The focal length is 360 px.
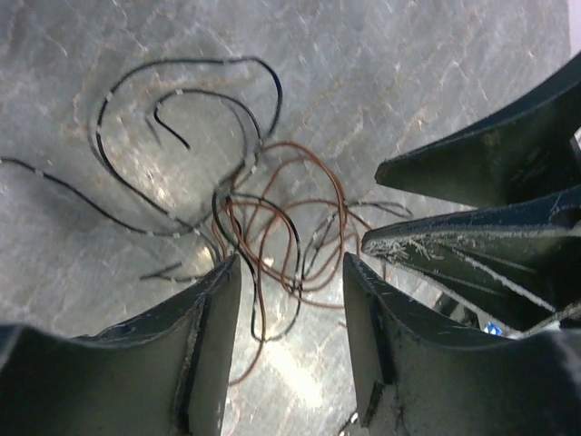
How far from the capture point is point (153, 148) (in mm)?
152

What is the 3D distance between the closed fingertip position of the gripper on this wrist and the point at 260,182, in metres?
0.06

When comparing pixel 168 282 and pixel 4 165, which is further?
pixel 168 282

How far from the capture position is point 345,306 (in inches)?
5.43

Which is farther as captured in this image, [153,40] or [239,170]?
[239,170]

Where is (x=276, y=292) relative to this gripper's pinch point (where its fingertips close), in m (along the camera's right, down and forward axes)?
(-0.009, 0.022, 0.054)

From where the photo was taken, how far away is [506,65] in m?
0.33

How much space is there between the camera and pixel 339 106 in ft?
0.69

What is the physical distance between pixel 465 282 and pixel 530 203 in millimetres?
47

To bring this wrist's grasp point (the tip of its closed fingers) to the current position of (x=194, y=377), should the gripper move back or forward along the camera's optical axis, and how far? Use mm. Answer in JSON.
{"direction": "back", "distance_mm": 70}

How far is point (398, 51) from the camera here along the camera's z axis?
23.6cm

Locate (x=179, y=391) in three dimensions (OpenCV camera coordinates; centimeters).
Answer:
(-2.3, 3.4, 6.9)

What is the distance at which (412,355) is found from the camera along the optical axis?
0.06 meters

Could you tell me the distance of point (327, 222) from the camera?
8.64 inches

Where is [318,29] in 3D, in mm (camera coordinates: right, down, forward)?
(12, -104, 194)

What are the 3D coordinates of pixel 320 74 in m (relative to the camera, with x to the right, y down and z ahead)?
(0.014, -0.082, 0.200)

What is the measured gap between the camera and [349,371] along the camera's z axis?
254 millimetres

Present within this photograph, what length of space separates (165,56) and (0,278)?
0.10 m

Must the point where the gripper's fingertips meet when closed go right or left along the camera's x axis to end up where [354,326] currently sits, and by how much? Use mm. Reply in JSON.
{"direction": "right", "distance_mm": 22}

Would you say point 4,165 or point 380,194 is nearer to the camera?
point 4,165

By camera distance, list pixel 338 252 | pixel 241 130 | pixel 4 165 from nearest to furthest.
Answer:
pixel 4 165, pixel 241 130, pixel 338 252

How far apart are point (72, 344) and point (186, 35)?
0.486 ft

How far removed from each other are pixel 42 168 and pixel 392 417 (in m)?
0.14

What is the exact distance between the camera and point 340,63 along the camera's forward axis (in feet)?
0.68

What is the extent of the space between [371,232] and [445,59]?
0.604 feet

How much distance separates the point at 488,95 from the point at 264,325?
0.928ft

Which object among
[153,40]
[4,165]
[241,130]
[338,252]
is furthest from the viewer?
[338,252]
